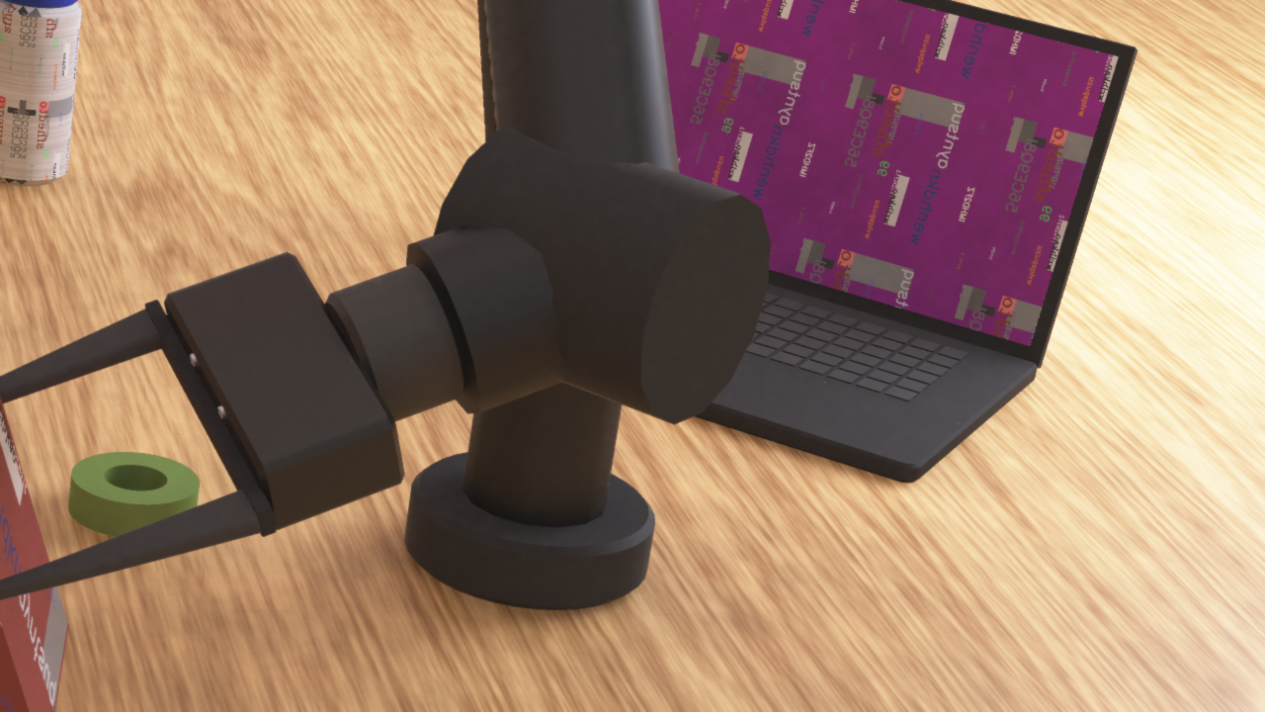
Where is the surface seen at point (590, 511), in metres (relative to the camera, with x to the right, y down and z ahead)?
(-0.021, 0.078, 1.504)

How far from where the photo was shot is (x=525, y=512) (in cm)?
148.9

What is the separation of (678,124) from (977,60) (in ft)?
0.681

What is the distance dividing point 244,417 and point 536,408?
0.345m

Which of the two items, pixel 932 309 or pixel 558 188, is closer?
pixel 558 188

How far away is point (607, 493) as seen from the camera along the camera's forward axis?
152.6 centimetres

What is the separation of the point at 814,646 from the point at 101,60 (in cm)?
98.2

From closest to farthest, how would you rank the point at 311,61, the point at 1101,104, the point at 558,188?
the point at 558,188, the point at 1101,104, the point at 311,61

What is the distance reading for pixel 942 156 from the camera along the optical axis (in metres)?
1.934

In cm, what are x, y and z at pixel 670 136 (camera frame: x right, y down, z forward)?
(1.6, -9.0, 123.2)

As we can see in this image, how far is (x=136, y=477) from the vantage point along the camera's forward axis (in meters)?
1.529

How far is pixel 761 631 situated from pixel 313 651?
0.235 metres

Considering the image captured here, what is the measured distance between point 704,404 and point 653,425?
52.1 centimetres

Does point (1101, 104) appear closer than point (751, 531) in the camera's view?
No

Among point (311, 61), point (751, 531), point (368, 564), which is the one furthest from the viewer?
point (311, 61)

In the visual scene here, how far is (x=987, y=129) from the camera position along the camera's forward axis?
1925 millimetres

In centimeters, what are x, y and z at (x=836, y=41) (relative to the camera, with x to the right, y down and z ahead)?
(13.4, -20.7, 196.6)

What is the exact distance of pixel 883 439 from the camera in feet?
5.700

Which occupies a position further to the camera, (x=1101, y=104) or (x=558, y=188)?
(x=1101, y=104)

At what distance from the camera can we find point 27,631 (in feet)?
3.815

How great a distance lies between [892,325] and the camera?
1.928 m

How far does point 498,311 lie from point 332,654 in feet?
0.985

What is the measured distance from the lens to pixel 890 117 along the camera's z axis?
1.948 m
